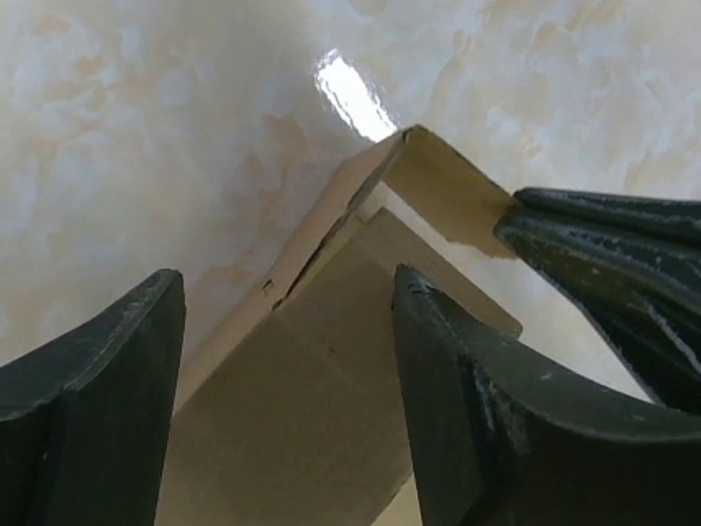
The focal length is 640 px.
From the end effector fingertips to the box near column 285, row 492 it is 4.9 cm.
